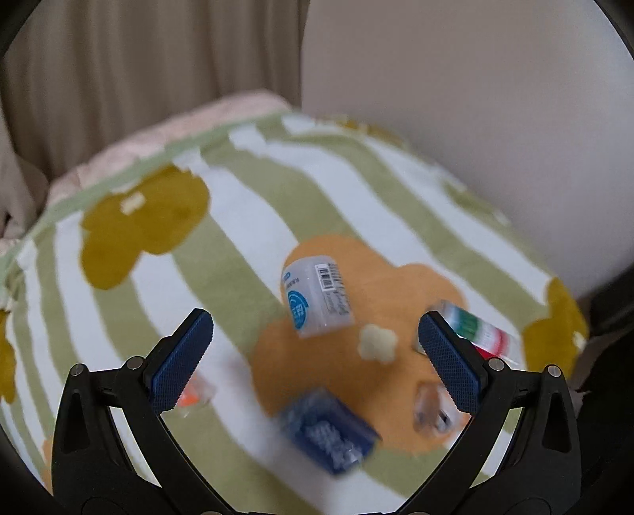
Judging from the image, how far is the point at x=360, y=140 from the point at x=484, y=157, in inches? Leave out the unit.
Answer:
12.7
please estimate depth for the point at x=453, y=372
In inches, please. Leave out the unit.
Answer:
2.9
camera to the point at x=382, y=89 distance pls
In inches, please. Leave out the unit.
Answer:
22.7
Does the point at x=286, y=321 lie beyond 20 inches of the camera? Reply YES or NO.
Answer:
NO.
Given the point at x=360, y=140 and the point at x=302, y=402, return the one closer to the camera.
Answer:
point at x=302, y=402
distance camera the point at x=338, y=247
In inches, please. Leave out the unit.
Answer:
12.0
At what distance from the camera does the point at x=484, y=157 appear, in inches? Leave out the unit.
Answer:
17.8
